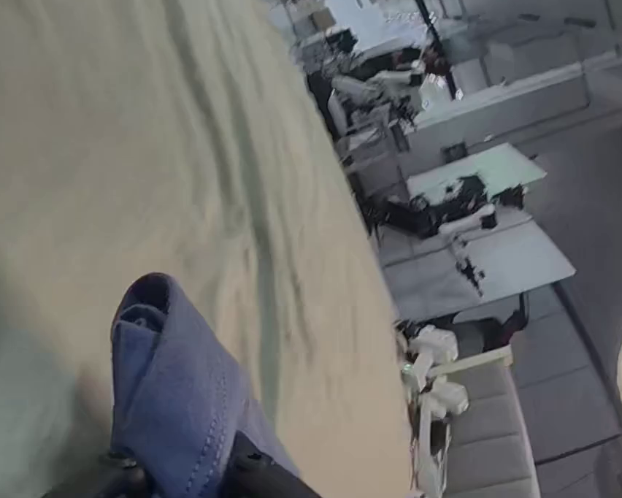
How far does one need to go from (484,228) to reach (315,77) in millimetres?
2178

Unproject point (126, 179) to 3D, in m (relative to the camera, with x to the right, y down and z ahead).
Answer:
(-0.080, -0.031, 0.168)

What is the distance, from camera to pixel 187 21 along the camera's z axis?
306 mm

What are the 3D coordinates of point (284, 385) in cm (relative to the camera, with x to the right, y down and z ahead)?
(-1.6, 9.5, 27.9)

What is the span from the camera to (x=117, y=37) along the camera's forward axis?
19.3cm

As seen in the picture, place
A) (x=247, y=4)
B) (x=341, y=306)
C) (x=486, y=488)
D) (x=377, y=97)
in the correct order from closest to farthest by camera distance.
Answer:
(x=341, y=306) → (x=247, y=4) → (x=486, y=488) → (x=377, y=97)

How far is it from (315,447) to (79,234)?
0.259m

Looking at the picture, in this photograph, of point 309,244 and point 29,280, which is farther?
point 309,244

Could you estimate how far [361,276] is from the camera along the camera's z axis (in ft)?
2.596

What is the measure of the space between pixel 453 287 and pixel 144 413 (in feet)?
11.271

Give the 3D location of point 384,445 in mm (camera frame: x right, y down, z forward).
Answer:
(132, 308, 621)

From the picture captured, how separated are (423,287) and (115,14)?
347.4cm

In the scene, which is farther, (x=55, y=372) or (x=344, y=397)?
(x=344, y=397)

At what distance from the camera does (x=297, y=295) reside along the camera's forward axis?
36.0 cm

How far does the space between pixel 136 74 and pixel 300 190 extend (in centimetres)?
30.1

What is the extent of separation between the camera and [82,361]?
0.387 ft

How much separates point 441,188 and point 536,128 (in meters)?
3.728

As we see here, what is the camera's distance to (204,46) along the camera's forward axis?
1.071 feet

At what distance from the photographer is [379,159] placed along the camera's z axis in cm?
438.1

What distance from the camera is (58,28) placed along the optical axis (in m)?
0.145

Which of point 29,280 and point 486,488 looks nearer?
point 29,280

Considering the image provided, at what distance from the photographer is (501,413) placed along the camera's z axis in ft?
4.076

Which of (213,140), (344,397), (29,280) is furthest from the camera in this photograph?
(344,397)
